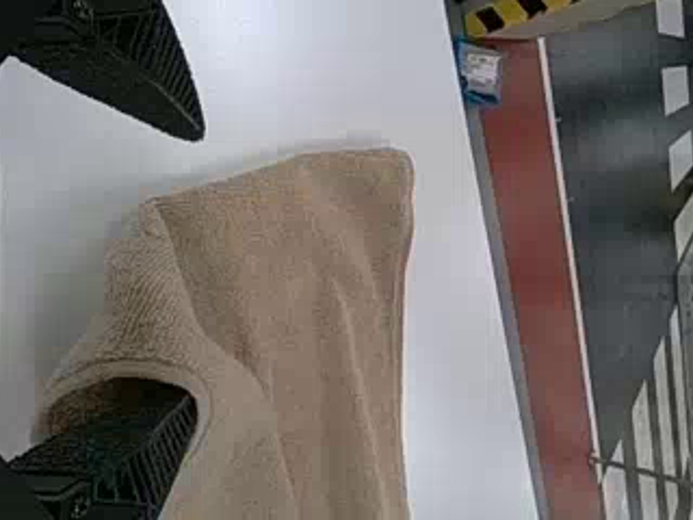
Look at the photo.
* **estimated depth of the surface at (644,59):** 456cm
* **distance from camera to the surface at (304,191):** 35cm
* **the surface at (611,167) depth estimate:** 363cm
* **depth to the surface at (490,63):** 191cm
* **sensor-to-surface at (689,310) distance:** 563cm
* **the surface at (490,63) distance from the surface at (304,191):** 185cm
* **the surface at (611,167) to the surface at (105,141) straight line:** 412cm
